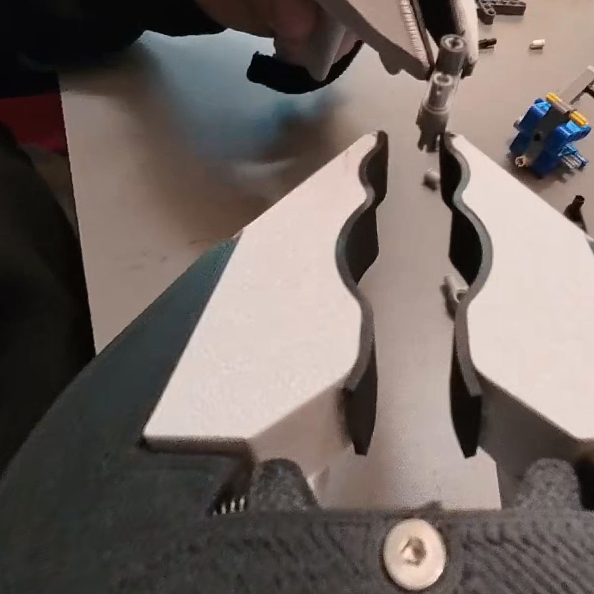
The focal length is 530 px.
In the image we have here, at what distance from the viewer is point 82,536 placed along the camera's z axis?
0.067m

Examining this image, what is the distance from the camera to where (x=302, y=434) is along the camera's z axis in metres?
0.074

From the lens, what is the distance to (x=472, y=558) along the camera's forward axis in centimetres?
5.3

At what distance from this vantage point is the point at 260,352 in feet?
0.261

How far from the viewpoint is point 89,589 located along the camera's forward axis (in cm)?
5.9

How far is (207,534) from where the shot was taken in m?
0.060

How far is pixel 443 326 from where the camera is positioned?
8.02 inches

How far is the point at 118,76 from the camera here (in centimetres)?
28.6

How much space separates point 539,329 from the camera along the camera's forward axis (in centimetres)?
7.4
